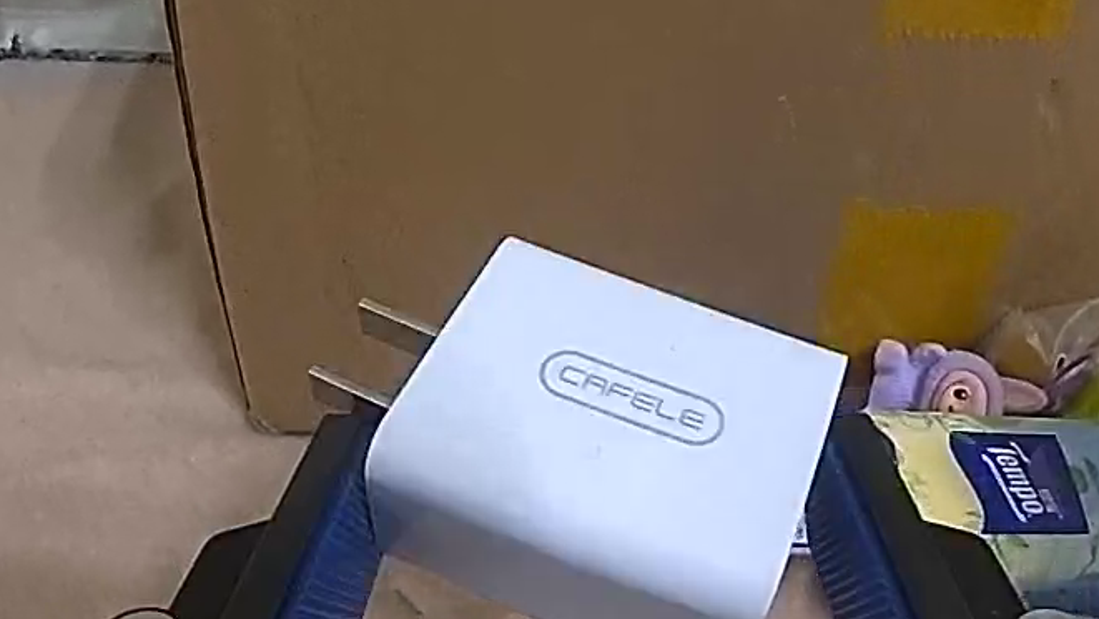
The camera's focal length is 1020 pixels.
Physically, between the white charger box seen at (599, 450) and the cardboard box seen at (840, 15), the wider object is the cardboard box.
To place the white charger box seen at (599, 450) at the cardboard box seen at (840, 15), the robot would have to move it horizontally to the right in the image.
Camera depth of the white charger box seen at (599, 450) relative to the cardboard box seen at (840, 15): closer.
For the white charger box seen at (599, 450) versus the cardboard box seen at (840, 15) in the camera frame, the vertical direction is down.
